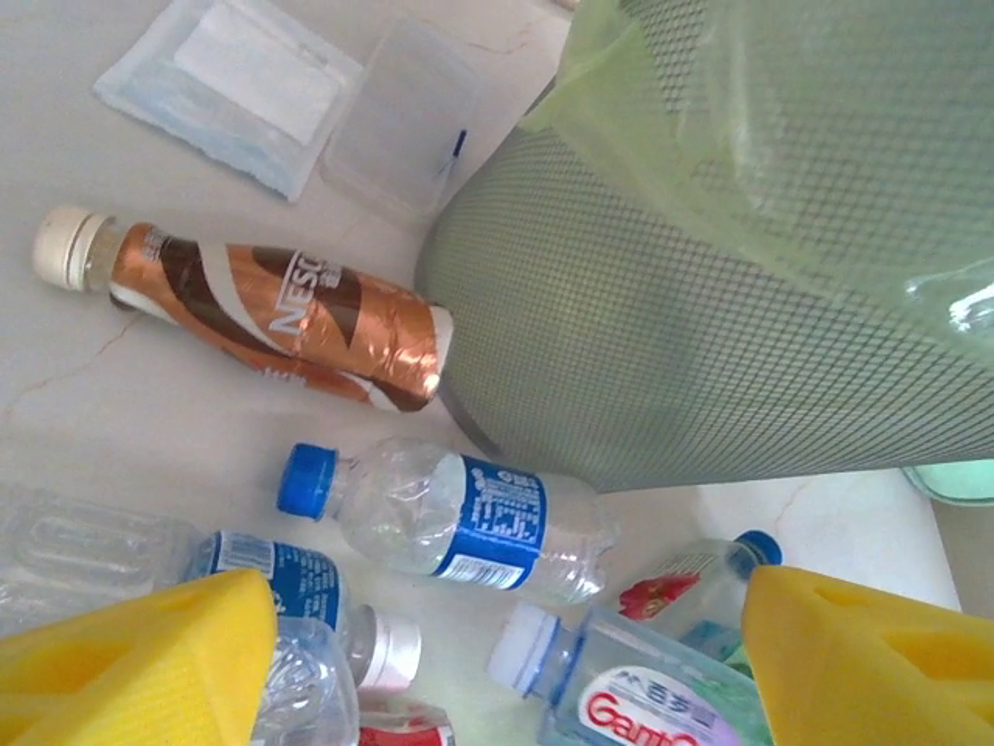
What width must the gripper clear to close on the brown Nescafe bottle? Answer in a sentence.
The width of the brown Nescafe bottle is 4.6 cm.

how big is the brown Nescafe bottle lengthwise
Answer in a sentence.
Judging from the image, the brown Nescafe bottle is about 16.1 cm long.

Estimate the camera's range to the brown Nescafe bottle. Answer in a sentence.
In camera coordinates, the brown Nescafe bottle has a depth of 24.6 cm.

